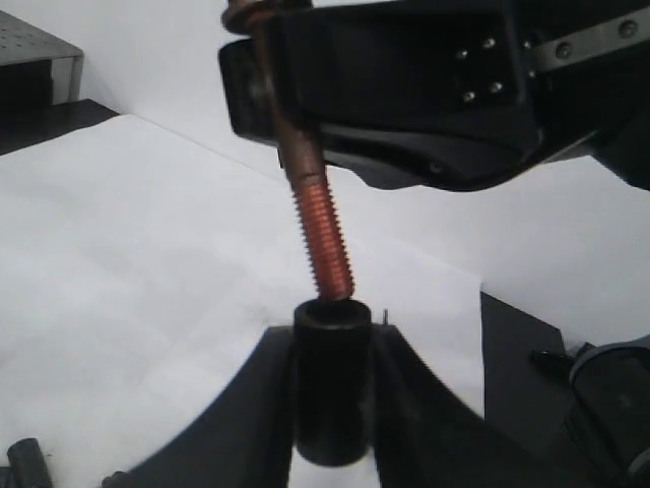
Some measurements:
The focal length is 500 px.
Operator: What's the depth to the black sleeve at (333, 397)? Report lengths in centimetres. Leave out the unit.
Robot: 10.4
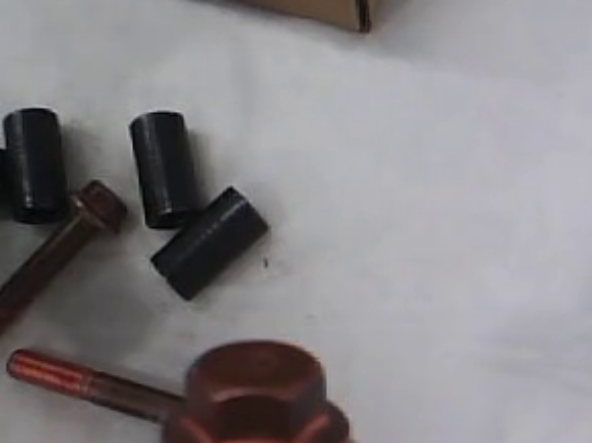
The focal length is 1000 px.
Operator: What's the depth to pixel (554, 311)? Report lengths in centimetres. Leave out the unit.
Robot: 29.6
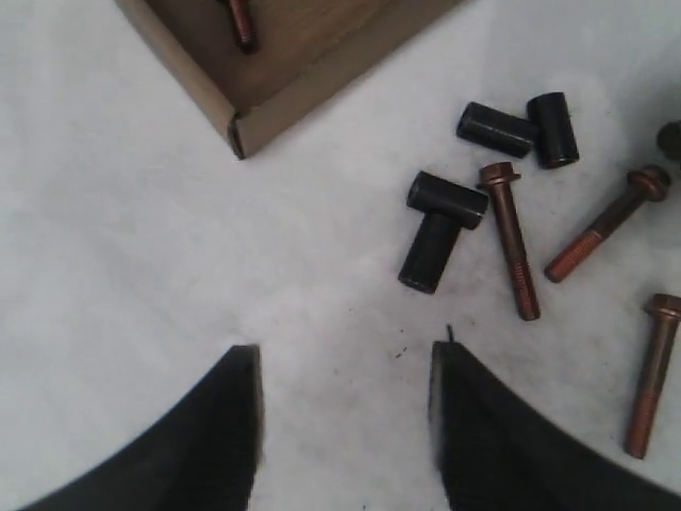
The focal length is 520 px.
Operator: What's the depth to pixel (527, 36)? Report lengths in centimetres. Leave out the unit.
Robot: 23.8
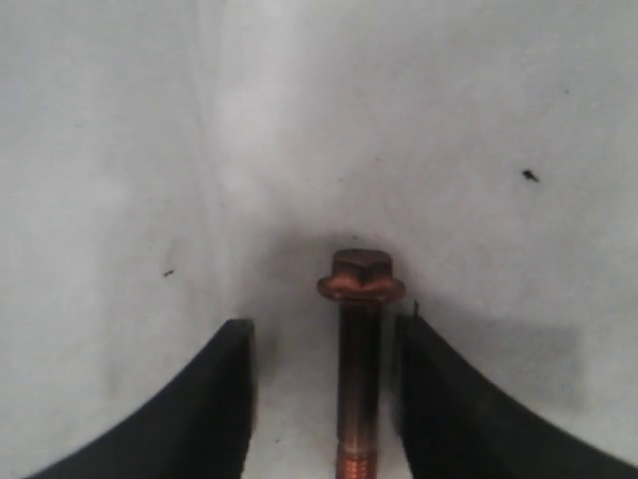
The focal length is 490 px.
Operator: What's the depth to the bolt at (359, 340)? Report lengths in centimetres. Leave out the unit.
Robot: 10.9
